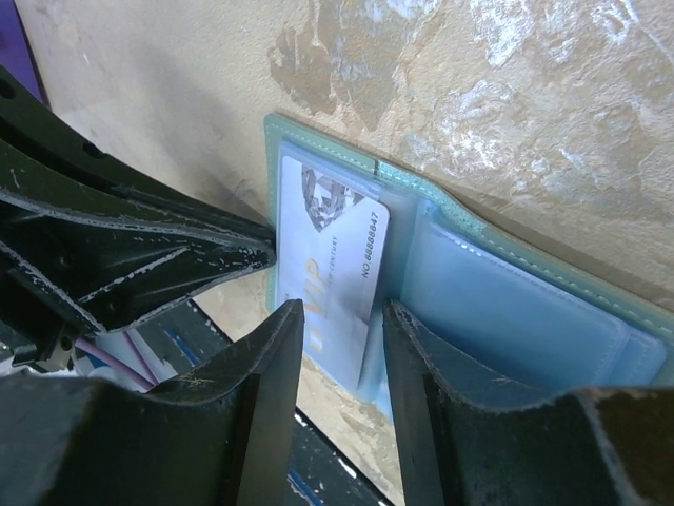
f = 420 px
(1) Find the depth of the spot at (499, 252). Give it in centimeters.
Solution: Looks like 11.1 centimeters.
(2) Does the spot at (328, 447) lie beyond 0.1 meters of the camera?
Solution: Yes
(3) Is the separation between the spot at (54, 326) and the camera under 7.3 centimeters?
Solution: No
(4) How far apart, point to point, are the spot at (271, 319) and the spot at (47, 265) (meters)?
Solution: About 0.095 meters, straight-line.
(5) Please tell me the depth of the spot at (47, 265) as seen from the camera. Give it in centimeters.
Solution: Close to 15.1 centimeters.
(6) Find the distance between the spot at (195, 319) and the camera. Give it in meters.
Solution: It's 0.312 meters away.
